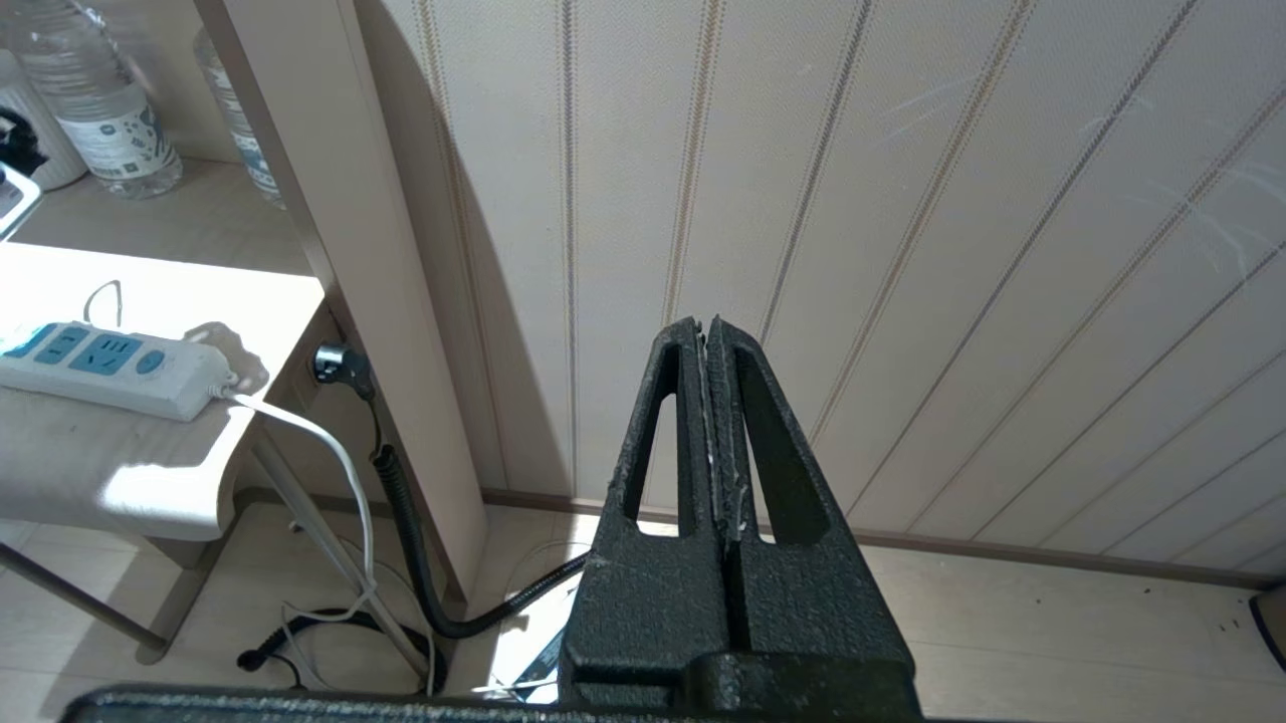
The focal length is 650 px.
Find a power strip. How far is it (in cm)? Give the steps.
Position in the image: (149, 375)
Endpoints: (110, 404), (122, 333)
Size in the image = sqrt((122 - 110)**2 + (404 - 333)**2) = 72 px
Actual size ~ 5.5 cm
Depth = focal length * actual size / size in the image = 650 * 5.5 / 72 = 49.7 cm
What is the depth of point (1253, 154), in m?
0.548
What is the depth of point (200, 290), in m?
0.559
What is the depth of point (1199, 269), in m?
0.641
